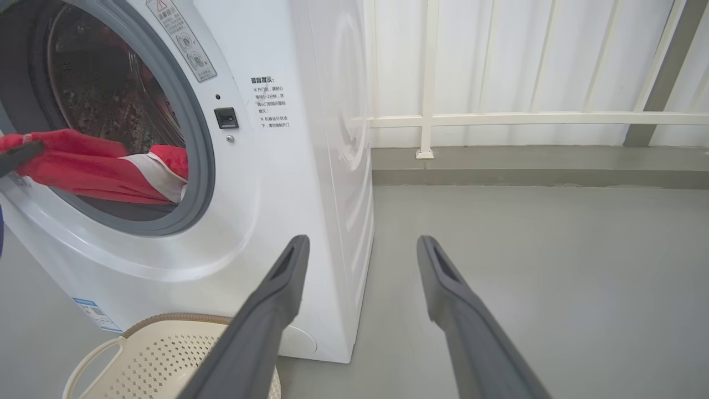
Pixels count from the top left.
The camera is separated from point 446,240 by eighty-one centimetres.
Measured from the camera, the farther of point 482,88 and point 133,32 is point 482,88.
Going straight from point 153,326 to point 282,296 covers fifty-four centimetres.
